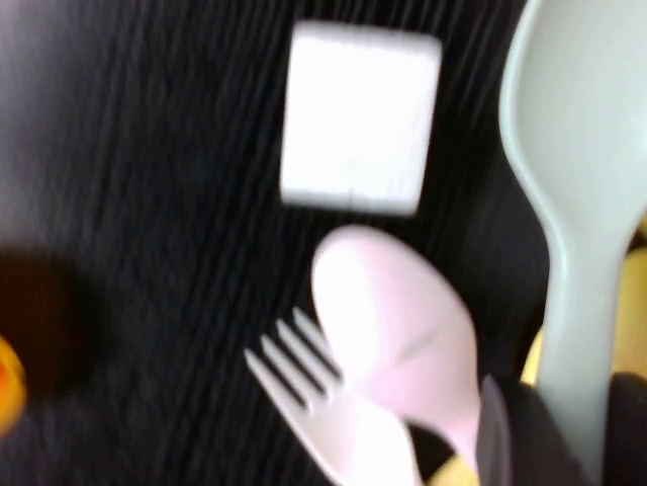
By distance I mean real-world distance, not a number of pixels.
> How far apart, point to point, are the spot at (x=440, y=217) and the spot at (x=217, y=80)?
approximately 0.071 m
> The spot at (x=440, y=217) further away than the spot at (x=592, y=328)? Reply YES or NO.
YES
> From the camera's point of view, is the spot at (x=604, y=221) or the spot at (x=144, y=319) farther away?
the spot at (x=144, y=319)
